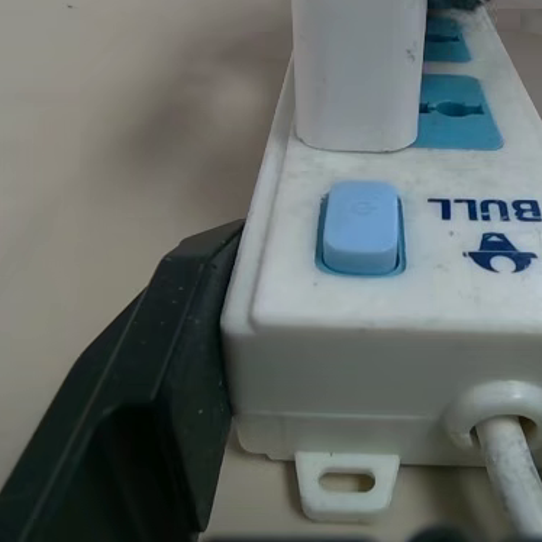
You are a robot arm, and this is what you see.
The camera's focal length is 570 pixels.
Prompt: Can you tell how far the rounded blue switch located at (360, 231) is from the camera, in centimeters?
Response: 8.3 cm.

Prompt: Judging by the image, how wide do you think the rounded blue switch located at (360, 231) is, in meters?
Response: 0.011 m.

